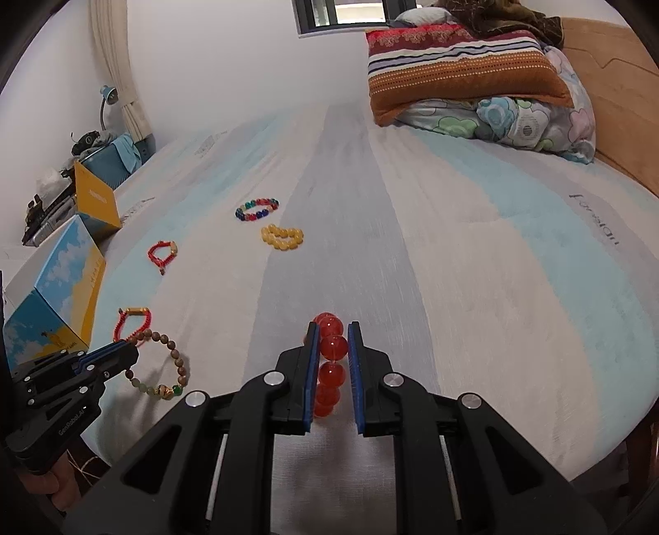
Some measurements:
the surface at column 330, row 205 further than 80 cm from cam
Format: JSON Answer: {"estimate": false}
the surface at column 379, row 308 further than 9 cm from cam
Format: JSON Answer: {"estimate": true}
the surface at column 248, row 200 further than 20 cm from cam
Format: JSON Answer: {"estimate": true}
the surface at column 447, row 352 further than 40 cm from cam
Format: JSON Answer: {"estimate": false}
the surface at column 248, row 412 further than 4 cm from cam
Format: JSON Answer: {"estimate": true}
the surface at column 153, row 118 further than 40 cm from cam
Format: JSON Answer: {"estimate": true}
